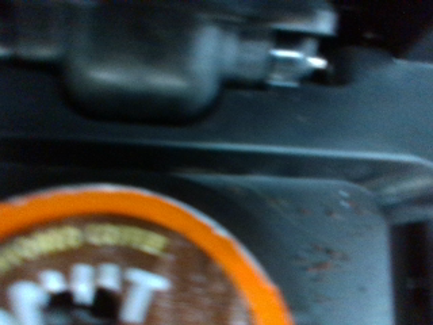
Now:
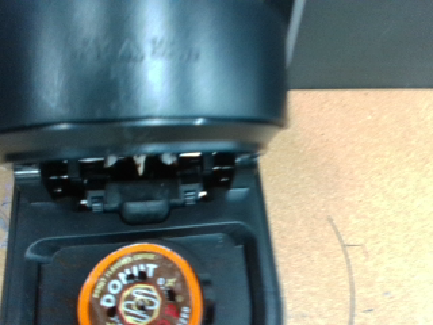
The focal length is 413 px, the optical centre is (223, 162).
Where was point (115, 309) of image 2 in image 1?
out of view
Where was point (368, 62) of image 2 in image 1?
out of view
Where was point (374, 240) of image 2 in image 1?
out of view
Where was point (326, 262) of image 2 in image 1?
hidden
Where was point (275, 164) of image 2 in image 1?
hidden
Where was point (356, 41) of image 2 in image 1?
out of view
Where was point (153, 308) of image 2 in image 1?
out of view
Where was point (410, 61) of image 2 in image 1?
out of view
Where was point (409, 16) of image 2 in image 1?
out of view
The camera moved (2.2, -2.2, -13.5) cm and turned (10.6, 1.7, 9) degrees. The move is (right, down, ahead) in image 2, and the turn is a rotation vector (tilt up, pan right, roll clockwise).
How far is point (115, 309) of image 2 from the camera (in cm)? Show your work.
Same point in image 1: out of view, so can't triangulate
Estimated depth ≈ 17.1 cm
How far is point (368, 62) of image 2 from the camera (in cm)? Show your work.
Same point in image 1: out of view, so can't triangulate
Estimated depth ≈ 54.8 cm
